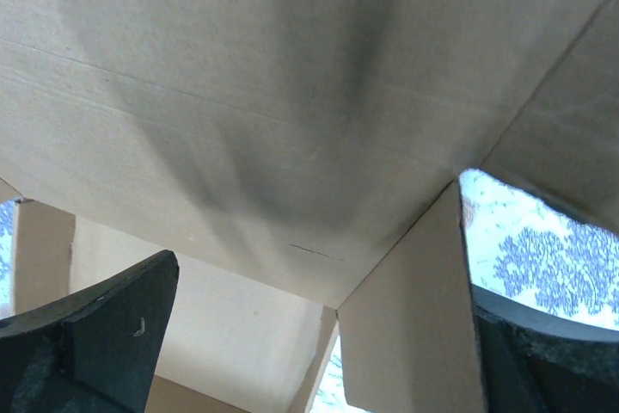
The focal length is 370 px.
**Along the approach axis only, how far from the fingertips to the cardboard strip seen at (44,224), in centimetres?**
10.6 centimetres

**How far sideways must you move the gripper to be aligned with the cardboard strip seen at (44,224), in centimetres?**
19.9 centimetres left

